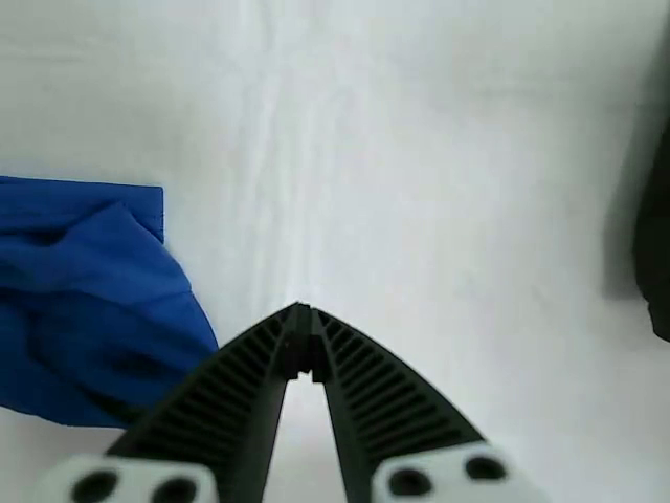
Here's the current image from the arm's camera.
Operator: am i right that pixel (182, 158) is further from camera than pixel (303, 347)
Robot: Yes.
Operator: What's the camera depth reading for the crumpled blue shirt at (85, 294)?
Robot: 190 mm.
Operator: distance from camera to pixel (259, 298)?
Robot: 206 mm.
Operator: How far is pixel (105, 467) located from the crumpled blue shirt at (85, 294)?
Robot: 134 mm.
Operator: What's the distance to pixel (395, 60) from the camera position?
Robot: 181 mm.
